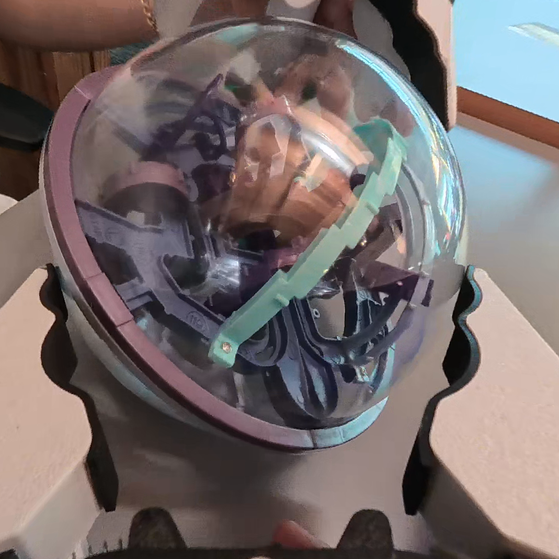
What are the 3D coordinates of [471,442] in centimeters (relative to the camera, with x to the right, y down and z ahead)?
(3.2, 2.8, 7.2)

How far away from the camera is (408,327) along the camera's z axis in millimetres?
124

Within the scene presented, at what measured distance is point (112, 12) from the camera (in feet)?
1.052

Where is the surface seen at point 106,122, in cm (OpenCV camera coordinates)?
(-5.0, -4.5, 12.0)

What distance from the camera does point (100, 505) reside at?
7.1 centimetres

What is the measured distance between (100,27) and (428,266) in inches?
13.30

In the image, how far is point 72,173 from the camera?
11.4cm

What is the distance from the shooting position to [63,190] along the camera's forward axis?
4.28 inches

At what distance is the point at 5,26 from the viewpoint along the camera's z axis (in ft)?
1.112

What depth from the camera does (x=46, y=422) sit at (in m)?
0.071

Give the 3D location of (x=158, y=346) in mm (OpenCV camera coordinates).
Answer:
(-31, 17, 105)

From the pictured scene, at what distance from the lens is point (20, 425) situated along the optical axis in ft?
0.230

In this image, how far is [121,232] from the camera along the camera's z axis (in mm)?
109
